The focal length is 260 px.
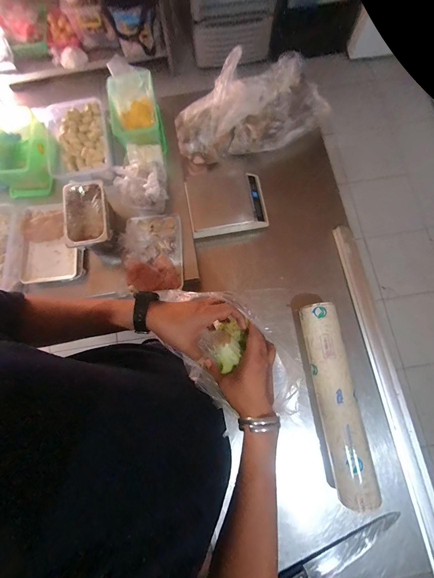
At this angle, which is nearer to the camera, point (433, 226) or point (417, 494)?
point (417, 494)

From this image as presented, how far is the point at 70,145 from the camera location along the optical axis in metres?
0.77

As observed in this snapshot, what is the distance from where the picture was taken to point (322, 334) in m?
0.65

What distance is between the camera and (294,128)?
81.9 cm

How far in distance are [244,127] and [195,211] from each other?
12.32 inches

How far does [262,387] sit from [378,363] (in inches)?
18.38

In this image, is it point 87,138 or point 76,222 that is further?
point 87,138

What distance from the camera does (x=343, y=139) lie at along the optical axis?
2.07 meters

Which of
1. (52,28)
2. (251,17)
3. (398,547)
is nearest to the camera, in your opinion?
(398,547)

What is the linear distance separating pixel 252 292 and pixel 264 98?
568 mm

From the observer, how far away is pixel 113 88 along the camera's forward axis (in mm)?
720

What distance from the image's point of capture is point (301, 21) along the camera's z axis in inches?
64.56

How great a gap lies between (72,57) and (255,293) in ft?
6.67

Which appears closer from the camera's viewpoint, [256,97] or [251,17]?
[256,97]

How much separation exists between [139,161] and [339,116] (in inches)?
79.47

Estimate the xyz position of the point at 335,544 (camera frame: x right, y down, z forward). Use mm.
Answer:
(280, 607, 609)

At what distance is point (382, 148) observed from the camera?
193.9 centimetres

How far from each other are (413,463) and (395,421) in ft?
0.32

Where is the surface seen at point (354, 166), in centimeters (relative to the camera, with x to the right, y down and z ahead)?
(111.9, -99.5, 208.9)

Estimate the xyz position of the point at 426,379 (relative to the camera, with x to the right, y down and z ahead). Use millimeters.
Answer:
(1215, 526, 1494)

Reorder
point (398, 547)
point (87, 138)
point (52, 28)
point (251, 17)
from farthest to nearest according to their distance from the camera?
1. point (251, 17)
2. point (52, 28)
3. point (87, 138)
4. point (398, 547)

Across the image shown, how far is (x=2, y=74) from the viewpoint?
1.69 metres

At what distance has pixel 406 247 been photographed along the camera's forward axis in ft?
5.76
